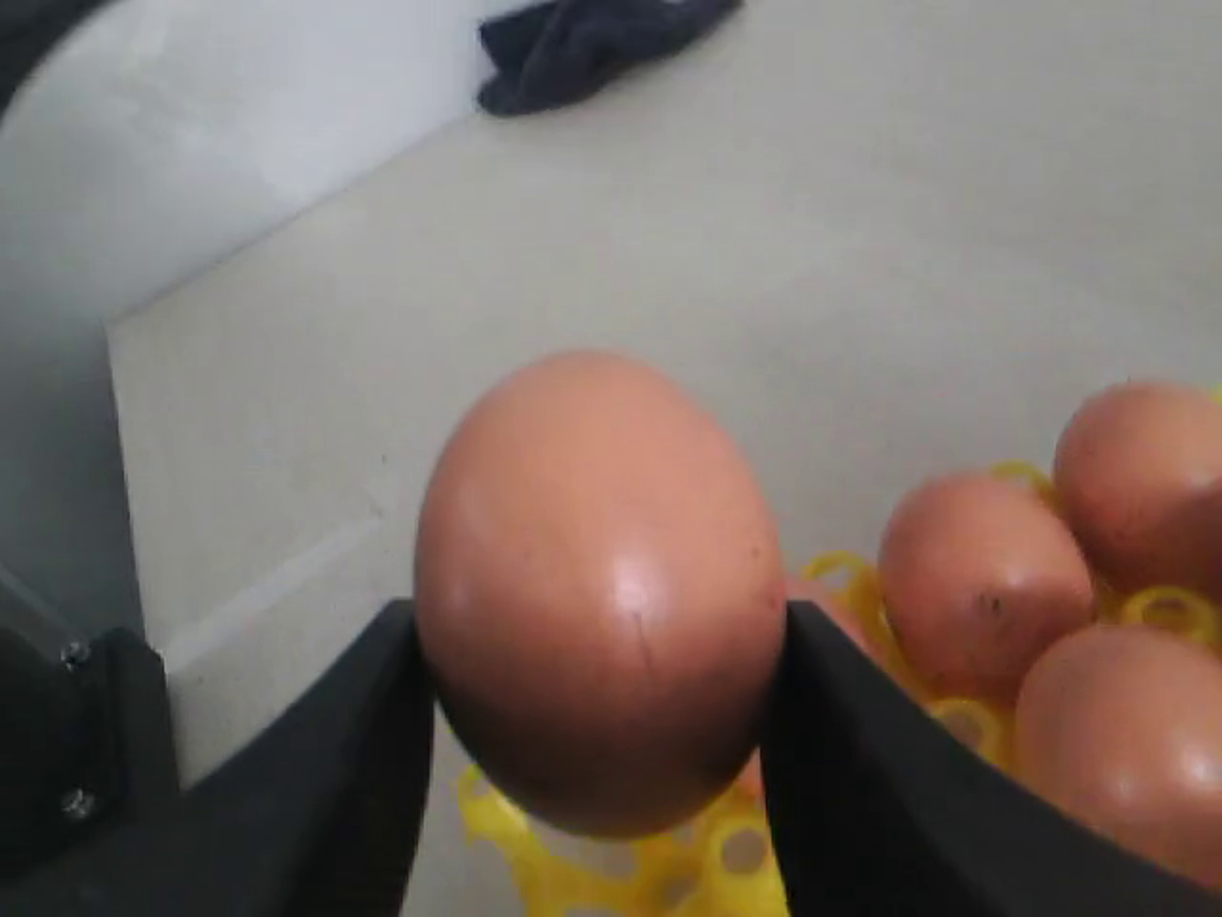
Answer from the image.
Query: Not the length, the width: how wide is the brown egg at <600, 574>? Measure in centimeters. Number only.
Result: 4.2
Query: In terms of depth, which comes first from the camera: the dark cloth at <558, 48> or the brown egg at <600, 574>?
Result: brown egg
